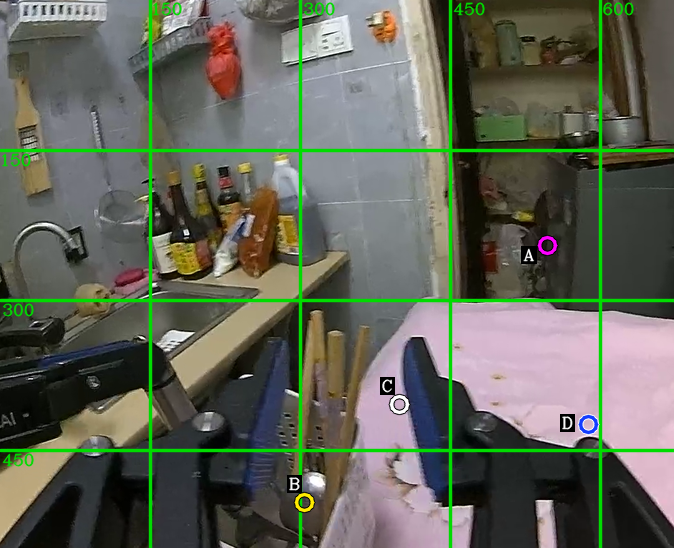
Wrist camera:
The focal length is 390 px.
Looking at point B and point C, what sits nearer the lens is point B.
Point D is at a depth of 31.9 centimetres.
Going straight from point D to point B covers 30.6 centimetres.
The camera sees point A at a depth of 149.5 centimetres.
